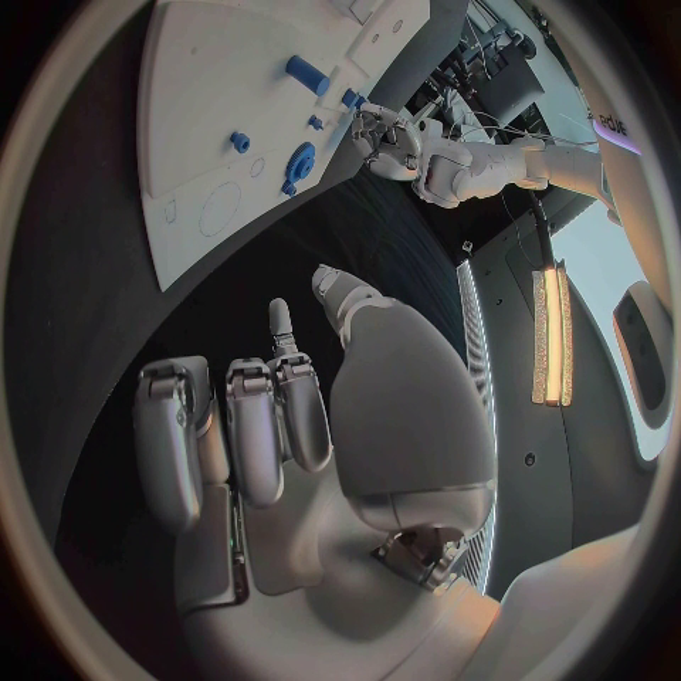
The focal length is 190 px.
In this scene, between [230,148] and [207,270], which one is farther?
[207,270]

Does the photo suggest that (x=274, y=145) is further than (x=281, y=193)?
No

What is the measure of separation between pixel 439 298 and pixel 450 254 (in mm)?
1385

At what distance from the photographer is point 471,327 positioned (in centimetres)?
210.9

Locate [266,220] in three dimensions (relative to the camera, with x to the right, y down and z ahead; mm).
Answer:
(-149, -203, 363)

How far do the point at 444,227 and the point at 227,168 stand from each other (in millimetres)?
3200

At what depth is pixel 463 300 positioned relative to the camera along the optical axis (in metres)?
2.403

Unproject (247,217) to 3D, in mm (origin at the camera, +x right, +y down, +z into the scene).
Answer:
(-138, -152, 258)

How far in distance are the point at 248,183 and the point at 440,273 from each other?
2.467 metres

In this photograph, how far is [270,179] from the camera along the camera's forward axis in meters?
0.236

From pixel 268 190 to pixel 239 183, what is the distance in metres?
0.084

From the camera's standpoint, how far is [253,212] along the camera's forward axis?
26.0 centimetres

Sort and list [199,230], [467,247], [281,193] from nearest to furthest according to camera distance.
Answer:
[199,230]
[281,193]
[467,247]

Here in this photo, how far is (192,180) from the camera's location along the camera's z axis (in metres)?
0.119

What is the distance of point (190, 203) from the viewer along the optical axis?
135mm

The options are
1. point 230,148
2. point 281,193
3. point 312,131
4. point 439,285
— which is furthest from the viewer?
point 439,285

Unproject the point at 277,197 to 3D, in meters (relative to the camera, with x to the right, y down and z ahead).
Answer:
(-0.105, -0.204, 0.299)

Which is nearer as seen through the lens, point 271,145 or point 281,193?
point 271,145

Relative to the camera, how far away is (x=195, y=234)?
171 mm

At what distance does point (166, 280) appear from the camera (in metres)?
0.166

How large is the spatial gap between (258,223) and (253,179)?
6.05 inches

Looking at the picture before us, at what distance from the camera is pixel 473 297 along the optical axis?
229.2cm

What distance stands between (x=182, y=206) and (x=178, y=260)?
6.1cm
